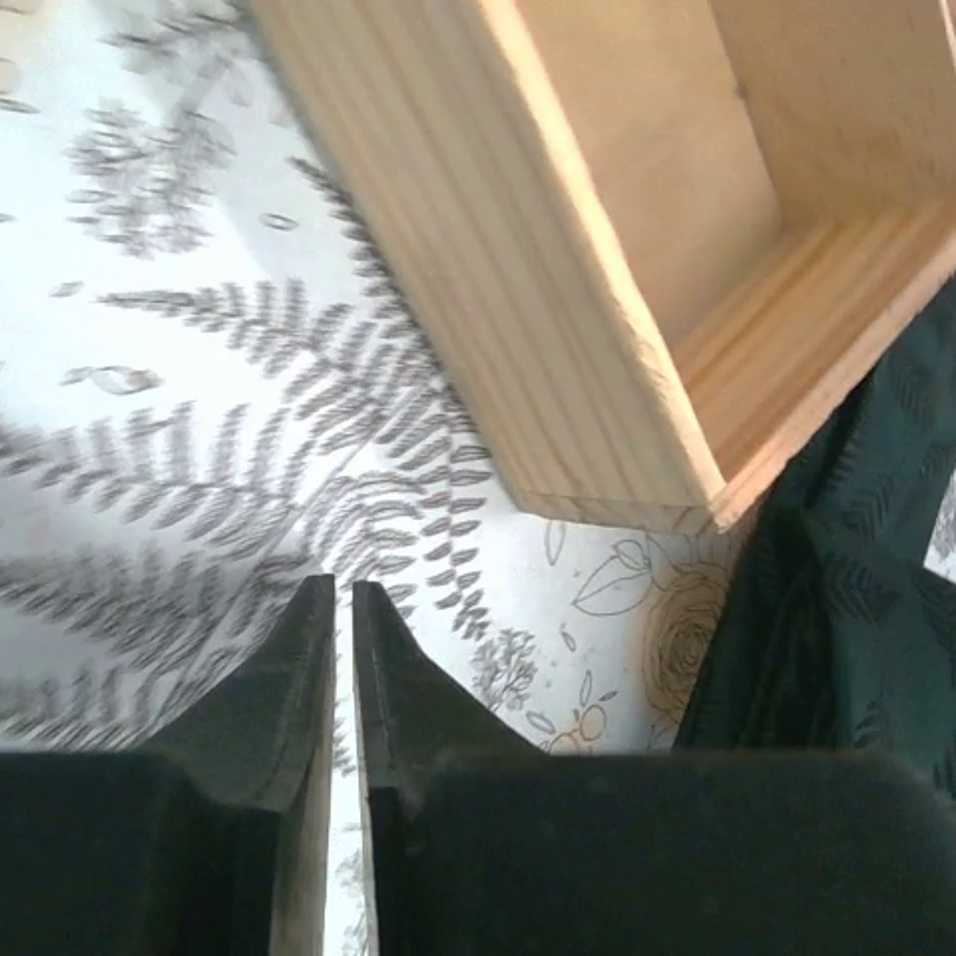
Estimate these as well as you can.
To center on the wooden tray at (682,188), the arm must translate right.
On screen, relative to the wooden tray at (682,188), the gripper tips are lower.
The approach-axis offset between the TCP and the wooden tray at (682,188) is 9.9 cm.
